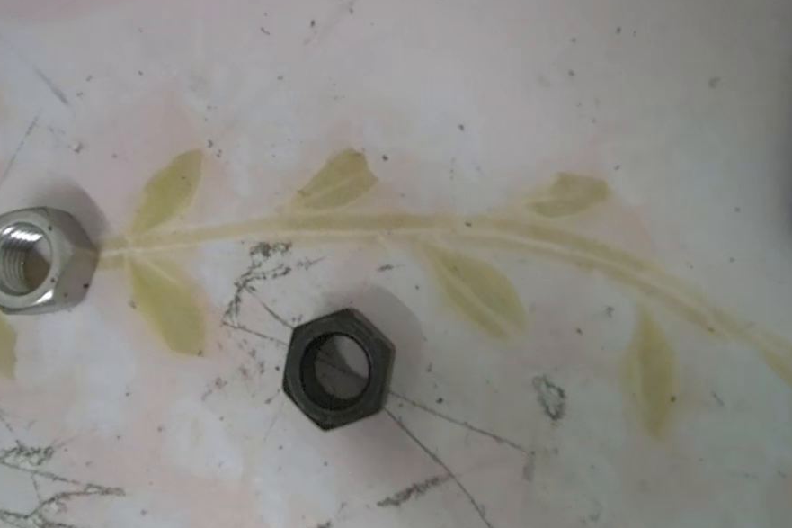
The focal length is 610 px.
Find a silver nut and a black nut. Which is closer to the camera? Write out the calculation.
Silver nut: at (35, 250), depth ≈ 15.7 cm
Black nut: at (329, 407), depth ≈ 13.5 cm
Depths: 13.5 < 15.7
Closer: black nut
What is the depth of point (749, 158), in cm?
14.2
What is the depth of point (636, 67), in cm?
14.7
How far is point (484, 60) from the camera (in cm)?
15.2
